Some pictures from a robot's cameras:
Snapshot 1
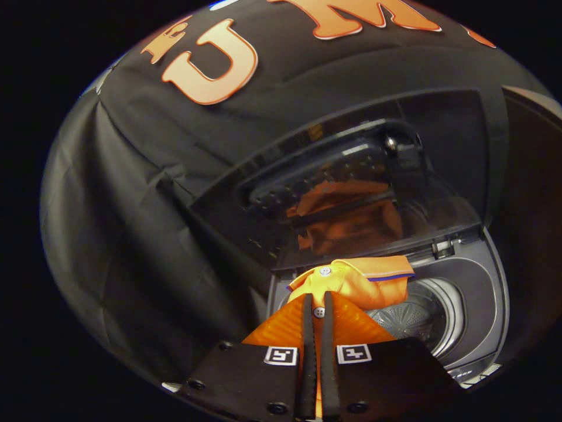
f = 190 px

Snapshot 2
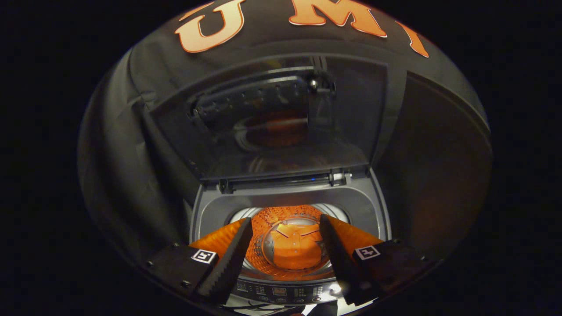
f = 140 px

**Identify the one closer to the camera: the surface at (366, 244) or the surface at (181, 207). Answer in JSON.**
{"estimate": "surface at (366, 244)"}

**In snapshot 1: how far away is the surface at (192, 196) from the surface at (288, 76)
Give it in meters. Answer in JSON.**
{"estimate_m": 0.562}

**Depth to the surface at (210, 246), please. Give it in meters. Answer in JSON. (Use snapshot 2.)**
{"estimate_m": 0.083}

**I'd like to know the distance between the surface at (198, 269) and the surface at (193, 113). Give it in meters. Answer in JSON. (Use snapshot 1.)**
{"estimate_m": 0.615}

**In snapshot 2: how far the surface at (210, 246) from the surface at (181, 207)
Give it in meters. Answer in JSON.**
{"estimate_m": 0.601}

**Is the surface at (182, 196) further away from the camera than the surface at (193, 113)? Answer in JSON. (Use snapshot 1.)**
{"estimate": true}

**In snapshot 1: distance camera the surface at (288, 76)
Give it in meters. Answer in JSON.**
{"estimate_m": 0.359}

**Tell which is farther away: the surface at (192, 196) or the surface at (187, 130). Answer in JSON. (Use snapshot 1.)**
{"estimate": "surface at (192, 196)"}

